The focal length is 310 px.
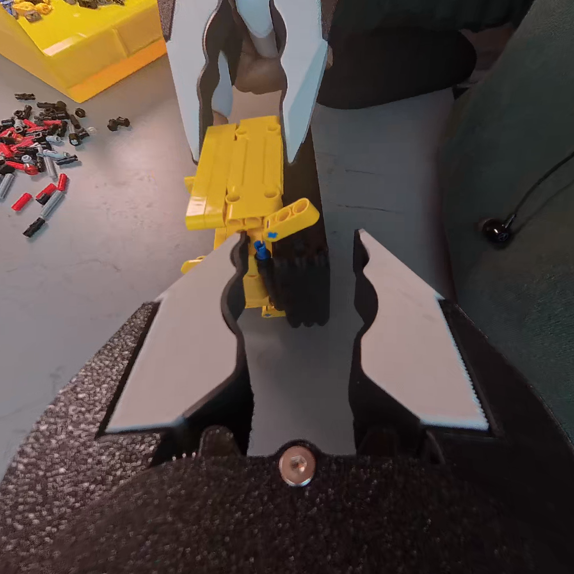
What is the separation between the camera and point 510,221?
0.154 meters

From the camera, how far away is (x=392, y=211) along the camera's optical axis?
23.5 cm

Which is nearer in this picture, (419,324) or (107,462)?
(107,462)

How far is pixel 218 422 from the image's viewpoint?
7.2 cm

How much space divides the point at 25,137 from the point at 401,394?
0.360 meters

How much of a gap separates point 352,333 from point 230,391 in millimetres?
138

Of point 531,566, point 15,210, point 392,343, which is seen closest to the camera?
point 531,566

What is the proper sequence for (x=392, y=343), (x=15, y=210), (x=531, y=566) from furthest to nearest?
(x=15, y=210) → (x=392, y=343) → (x=531, y=566)

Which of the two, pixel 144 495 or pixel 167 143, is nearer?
pixel 144 495

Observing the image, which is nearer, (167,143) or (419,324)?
(419,324)

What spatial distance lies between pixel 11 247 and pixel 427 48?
1.297 feet

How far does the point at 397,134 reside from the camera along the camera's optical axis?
0.269 metres

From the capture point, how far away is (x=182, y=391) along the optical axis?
0.071 metres

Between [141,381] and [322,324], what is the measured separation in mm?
118

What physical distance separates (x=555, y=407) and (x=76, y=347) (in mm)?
254

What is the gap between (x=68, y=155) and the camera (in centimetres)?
26.8

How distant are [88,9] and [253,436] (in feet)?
1.630

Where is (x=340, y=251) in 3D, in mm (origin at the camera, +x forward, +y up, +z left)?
(223, 26, -40)

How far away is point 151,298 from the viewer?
0.215 meters

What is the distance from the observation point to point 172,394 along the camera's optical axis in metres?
0.071

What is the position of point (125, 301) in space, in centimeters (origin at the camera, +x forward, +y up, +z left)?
(21.6, -0.8, 10.5)

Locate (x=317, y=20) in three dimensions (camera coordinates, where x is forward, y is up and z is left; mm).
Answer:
(150, 136, -16)

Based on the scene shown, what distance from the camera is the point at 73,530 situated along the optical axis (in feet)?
0.166
